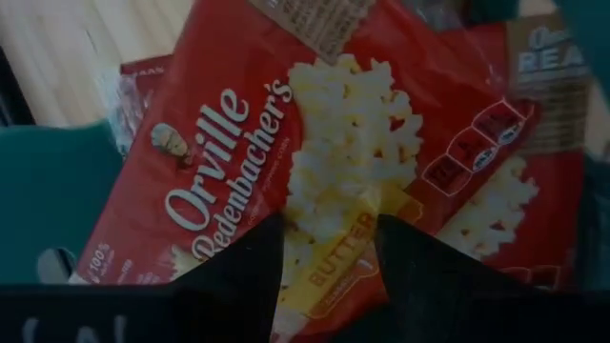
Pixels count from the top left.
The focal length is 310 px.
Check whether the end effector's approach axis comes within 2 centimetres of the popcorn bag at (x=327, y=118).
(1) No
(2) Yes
(1) No
